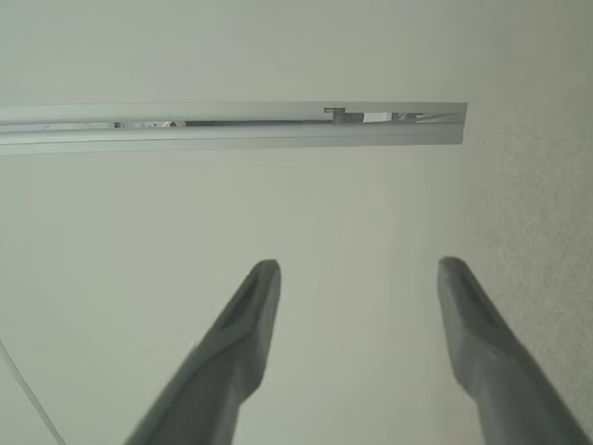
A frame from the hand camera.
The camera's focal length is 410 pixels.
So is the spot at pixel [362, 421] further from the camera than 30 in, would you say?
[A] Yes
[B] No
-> A
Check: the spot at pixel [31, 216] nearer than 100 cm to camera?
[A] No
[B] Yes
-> B
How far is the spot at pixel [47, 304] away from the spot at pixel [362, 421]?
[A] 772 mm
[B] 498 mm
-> A
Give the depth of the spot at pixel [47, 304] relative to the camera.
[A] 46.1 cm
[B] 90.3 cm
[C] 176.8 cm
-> B
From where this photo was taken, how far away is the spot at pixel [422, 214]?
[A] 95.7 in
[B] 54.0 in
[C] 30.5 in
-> C
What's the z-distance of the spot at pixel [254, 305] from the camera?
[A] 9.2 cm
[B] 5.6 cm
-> A
